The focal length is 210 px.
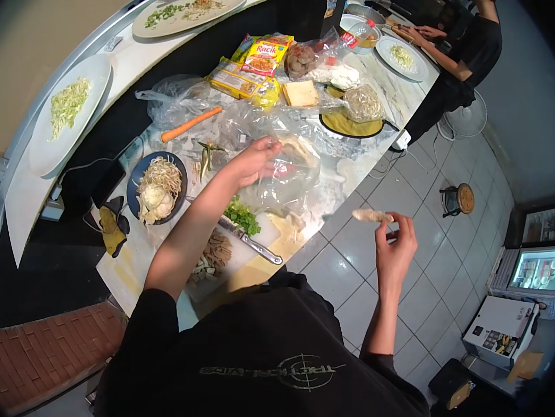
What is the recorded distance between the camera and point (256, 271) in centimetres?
51.8

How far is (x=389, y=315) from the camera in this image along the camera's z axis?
0.32 m

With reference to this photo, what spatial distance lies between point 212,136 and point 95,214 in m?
0.47

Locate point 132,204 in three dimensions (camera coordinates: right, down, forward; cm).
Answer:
(-39.6, -1.1, 48.8)

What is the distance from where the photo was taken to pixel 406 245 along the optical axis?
31.4cm

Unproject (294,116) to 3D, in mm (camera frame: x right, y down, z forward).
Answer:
(51, -261, 571)

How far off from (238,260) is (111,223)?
400 millimetres

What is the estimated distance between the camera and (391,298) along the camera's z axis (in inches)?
12.57

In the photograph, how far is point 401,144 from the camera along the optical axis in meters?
0.74

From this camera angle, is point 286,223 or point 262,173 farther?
point 286,223

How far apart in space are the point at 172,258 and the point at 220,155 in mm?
342

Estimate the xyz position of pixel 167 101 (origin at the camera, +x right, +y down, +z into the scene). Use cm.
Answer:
(-29.2, -29.0, 46.9)

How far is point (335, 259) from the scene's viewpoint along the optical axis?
138.5 centimetres

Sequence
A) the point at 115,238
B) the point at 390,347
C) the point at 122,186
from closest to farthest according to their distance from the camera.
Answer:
1. the point at 390,347
2. the point at 115,238
3. the point at 122,186

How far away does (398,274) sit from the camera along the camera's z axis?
31.7 cm

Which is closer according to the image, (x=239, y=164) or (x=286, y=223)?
(x=239, y=164)

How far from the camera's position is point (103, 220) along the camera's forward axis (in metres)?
0.50

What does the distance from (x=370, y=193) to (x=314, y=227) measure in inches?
41.99

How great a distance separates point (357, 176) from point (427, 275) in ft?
4.79

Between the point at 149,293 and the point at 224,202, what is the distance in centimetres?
19.9

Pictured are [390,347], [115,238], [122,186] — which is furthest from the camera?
[122,186]

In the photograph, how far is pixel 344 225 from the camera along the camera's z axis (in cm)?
141.2
